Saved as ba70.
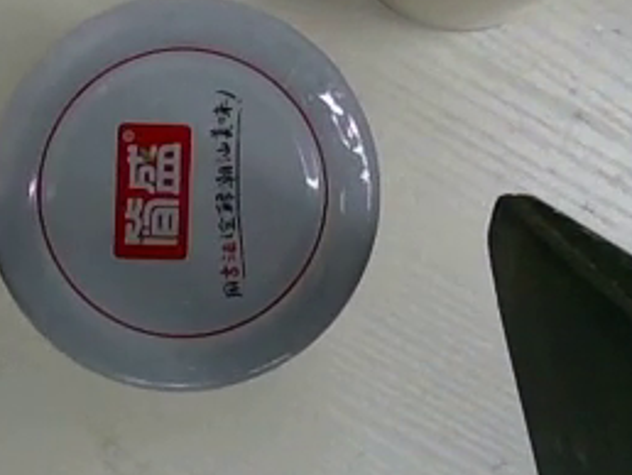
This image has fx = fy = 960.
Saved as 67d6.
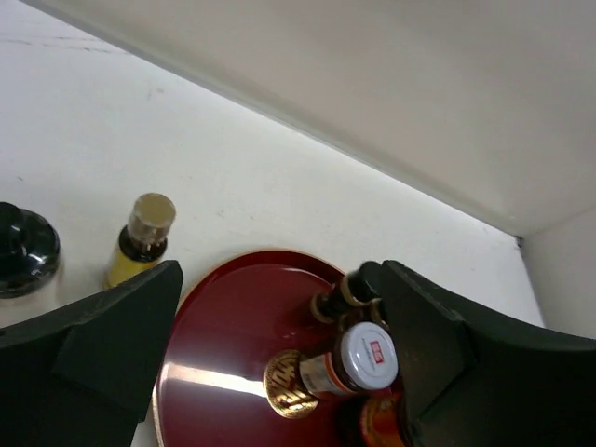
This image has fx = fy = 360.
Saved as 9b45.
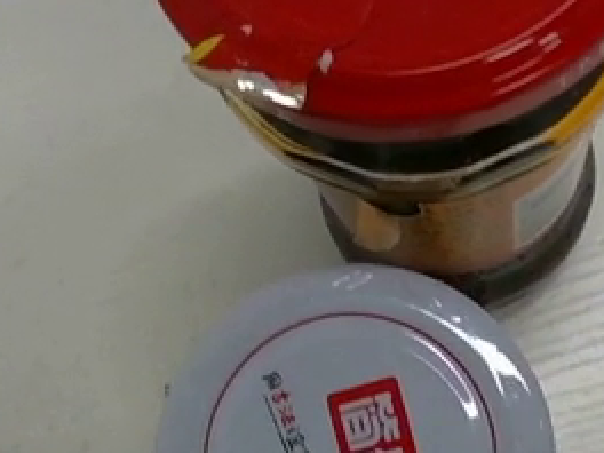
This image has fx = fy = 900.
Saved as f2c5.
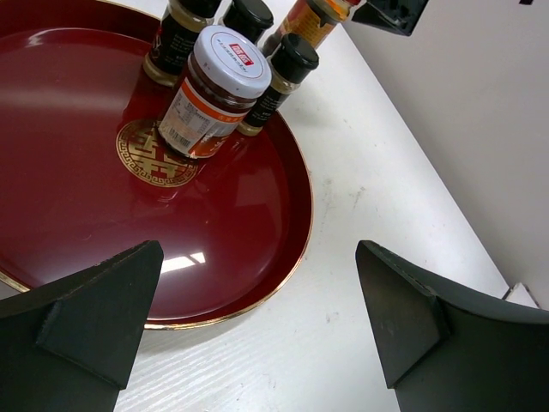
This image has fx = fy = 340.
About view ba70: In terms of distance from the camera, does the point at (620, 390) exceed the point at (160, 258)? No
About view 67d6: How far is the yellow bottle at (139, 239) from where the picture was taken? Roughly 25.4 cm
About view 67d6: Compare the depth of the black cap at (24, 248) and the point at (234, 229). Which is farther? The point at (234, 229)
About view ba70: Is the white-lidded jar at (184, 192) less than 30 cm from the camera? Yes
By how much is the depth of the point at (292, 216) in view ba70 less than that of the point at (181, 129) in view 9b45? 11.3 cm
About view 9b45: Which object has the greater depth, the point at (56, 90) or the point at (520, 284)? The point at (56, 90)
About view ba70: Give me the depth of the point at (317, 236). Roughly 14.6 cm
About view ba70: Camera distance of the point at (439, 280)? Roughly 24.6 cm
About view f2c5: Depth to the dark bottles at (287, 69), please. Roughly 29.5 cm
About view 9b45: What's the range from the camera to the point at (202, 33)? Roughly 10.8 cm
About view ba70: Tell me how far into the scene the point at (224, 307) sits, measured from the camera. Roughly 14.6 cm
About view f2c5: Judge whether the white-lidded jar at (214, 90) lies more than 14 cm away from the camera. Yes
